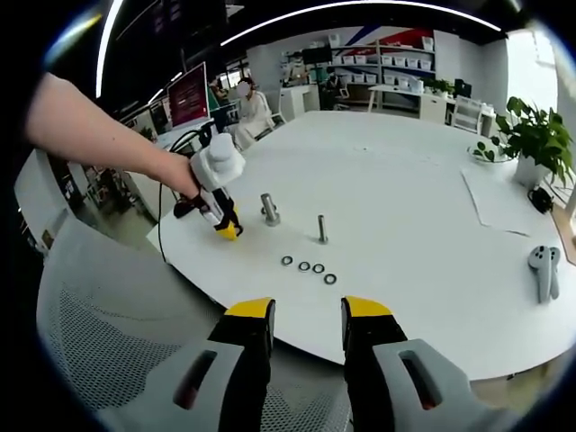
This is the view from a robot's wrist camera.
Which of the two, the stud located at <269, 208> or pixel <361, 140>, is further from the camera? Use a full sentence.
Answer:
Comparing the stud located at <269, 208> with pixel <361, 140>, the object at greater depth is pixel <361, 140>.
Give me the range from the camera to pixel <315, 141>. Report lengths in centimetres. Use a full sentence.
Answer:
Looking through the camera, pixel <315, 141> is about 69.3 cm away.
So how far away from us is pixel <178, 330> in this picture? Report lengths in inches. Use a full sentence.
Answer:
Relative to the camera, pixel <178, 330> sits at a depth of 9.2 in.
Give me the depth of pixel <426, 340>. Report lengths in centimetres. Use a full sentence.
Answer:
The range from the camera to pixel <426, 340> is 16.8 cm.
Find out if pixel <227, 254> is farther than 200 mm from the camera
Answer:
Yes
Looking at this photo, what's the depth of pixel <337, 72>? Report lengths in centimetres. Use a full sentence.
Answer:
Pixel <337, 72> lies at roughly 456.3 cm from the camera.
